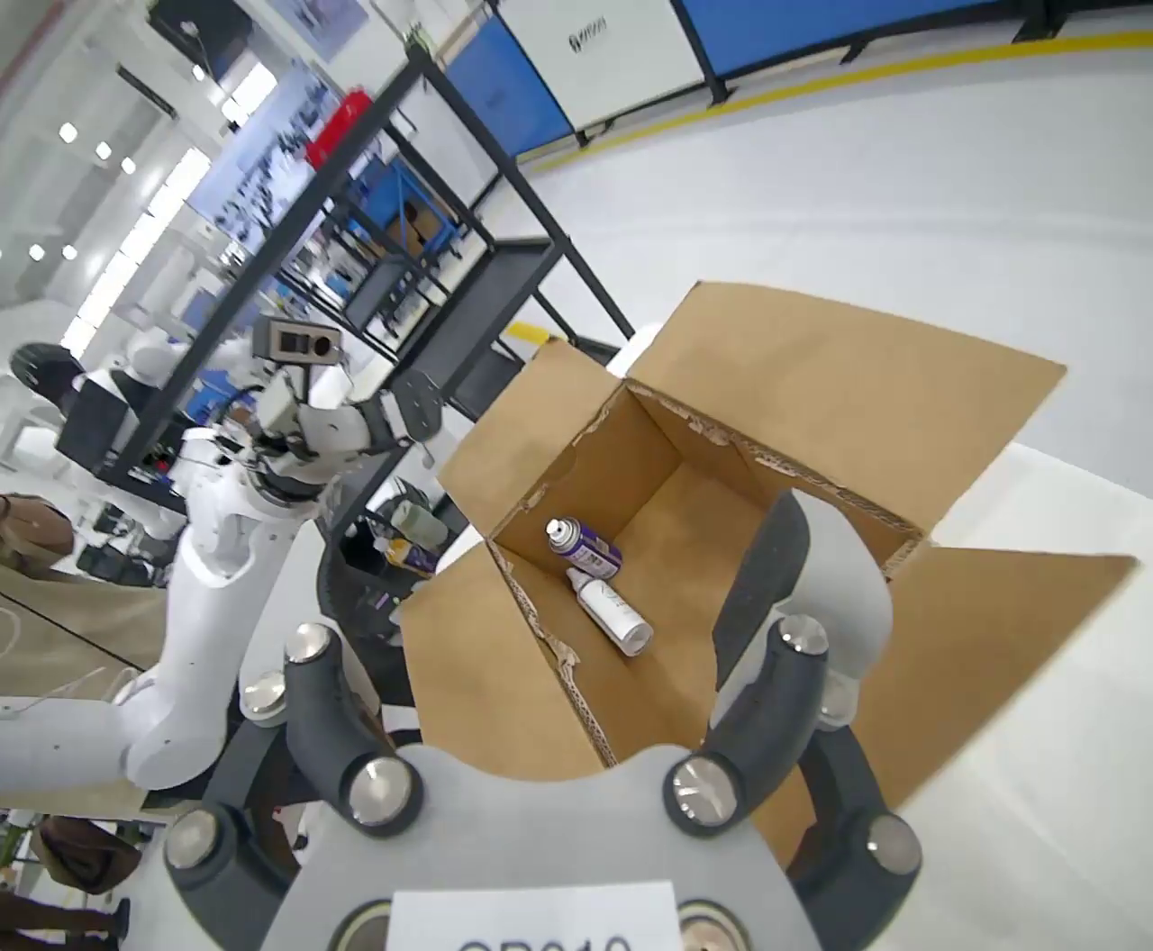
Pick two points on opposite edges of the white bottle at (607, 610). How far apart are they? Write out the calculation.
True size: about 12.3 cm
Edge pixels: (567, 569), (644, 647)
Size in pixels = sqrt((644 - 567)^2 + (647 - 569)^2) = 110 px
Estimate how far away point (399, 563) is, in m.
0.937
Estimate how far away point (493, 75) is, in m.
2.859
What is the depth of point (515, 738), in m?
0.325
